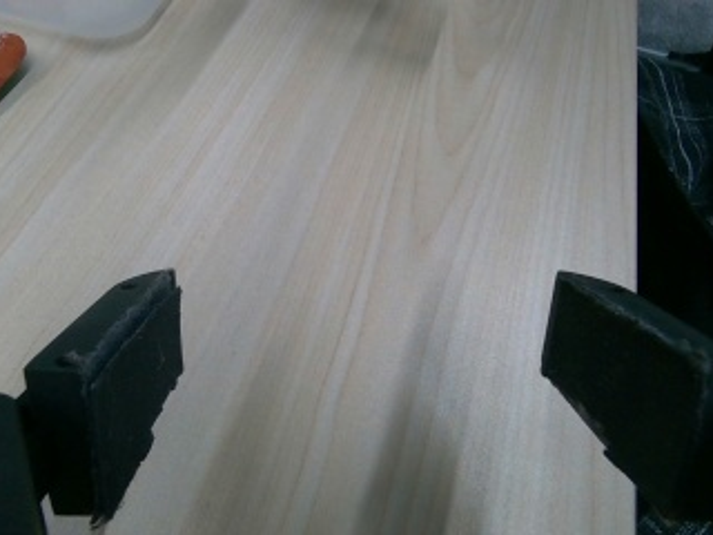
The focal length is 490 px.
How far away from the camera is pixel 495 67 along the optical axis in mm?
205

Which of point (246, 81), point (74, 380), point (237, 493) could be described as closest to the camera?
point (74, 380)

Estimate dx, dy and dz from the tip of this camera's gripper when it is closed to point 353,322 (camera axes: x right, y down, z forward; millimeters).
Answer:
(-2, 9, 30)

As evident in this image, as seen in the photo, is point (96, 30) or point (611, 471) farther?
point (96, 30)

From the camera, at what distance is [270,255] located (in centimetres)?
15.0

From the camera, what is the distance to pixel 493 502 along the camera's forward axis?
4.92 inches

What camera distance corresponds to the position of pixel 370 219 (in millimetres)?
161

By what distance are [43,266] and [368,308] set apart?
3.88 inches

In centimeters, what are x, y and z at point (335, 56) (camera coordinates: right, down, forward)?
(-0.9, -8.6, 19.7)

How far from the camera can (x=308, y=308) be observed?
0.14 meters

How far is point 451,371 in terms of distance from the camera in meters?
0.14

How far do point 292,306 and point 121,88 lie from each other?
110 millimetres

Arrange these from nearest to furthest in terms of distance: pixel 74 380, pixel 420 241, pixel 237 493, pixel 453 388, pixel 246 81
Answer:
pixel 74 380 < pixel 237 493 < pixel 453 388 < pixel 420 241 < pixel 246 81

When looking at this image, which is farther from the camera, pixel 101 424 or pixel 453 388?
pixel 453 388

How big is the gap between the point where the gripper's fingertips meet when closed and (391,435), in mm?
41

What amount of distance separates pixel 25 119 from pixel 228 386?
0.403 ft

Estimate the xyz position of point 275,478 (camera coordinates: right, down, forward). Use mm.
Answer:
(-21, 53, 120)

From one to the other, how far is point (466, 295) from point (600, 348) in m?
0.08

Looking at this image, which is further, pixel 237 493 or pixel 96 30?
pixel 96 30

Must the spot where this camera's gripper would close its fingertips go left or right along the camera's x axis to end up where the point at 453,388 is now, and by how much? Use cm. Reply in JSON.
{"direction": "right", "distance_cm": 2.6}

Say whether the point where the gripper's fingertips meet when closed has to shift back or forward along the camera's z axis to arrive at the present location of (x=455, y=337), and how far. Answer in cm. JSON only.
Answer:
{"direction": "forward", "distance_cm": 3.1}

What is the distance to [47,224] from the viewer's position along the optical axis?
145 millimetres

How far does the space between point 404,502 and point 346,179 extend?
102mm

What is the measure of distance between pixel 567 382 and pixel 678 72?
28.1cm

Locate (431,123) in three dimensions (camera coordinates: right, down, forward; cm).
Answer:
(2.8, -5.4, 18.6)

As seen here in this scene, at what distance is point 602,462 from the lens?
0.13 meters

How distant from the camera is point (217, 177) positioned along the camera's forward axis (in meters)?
0.16
